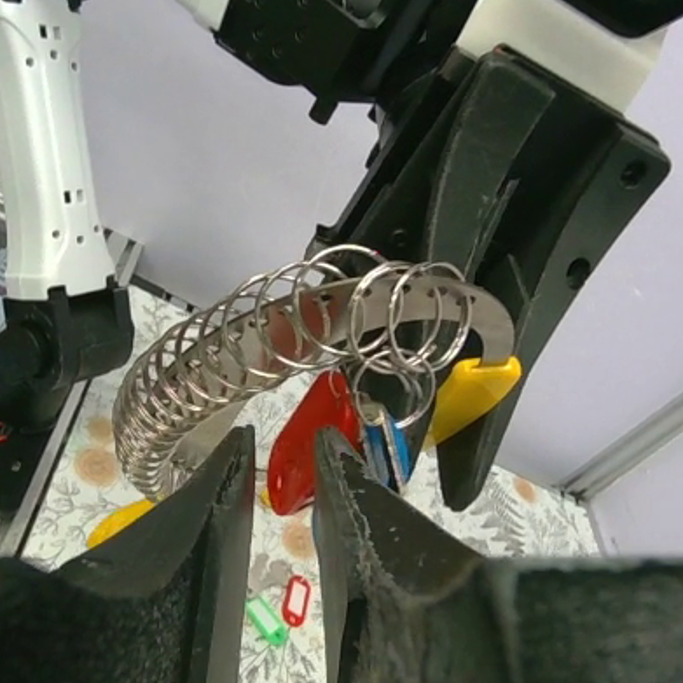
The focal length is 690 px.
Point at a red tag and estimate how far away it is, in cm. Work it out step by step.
Location: (296, 601)
Endpoints: (290, 626), (302, 578)
Apparent size = sqrt((302 - 290)^2 + (626 - 578)^2) = 49 px
True size ≈ 4.4 cm
Depth = focal length * true size / apparent size = 690 * 4.4 / 49 = 62.0 cm
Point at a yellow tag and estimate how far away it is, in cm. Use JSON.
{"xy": [476, 386], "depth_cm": 17.9}
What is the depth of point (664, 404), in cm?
92.7
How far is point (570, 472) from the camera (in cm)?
102.3
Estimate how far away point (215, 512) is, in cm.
9.6
